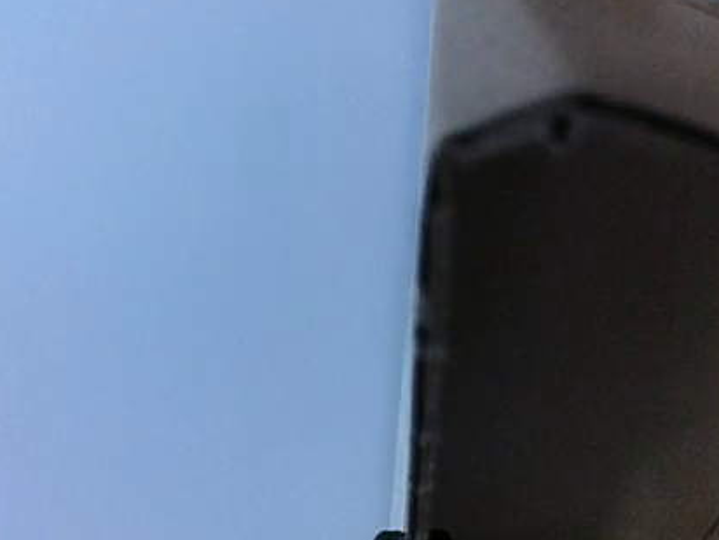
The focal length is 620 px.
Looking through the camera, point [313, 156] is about 56 cm away.
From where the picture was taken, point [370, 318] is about 62 cm away.
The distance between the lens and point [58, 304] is 57 cm.
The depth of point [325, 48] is 53 cm.
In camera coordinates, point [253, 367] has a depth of 62 cm.
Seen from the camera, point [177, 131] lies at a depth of 54 cm.
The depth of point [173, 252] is 57 cm.
